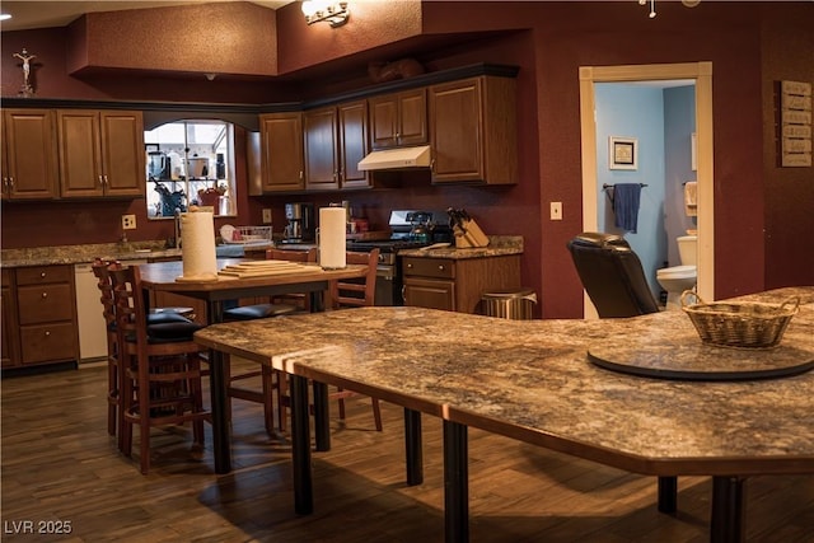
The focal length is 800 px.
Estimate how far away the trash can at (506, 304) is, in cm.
532.0
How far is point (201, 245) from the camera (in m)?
3.607
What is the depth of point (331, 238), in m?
3.838
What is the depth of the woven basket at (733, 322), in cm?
208.0
